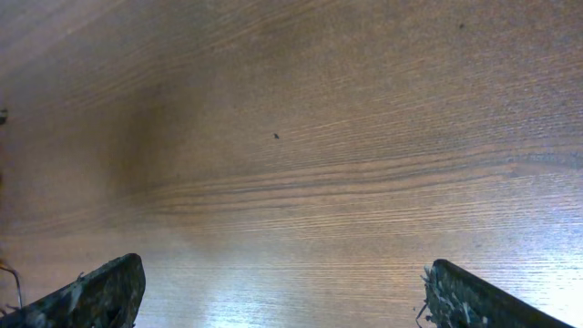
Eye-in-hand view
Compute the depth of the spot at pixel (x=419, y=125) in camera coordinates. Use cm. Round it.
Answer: About 25 cm
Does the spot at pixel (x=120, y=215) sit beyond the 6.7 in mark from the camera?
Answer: Yes
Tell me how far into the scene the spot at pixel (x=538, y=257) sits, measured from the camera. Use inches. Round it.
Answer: About 9 in
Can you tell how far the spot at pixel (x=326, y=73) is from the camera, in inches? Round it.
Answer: About 11 in
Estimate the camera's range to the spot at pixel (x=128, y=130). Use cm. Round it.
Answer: About 38 cm
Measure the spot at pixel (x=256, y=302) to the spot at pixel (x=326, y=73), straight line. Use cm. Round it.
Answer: About 26 cm
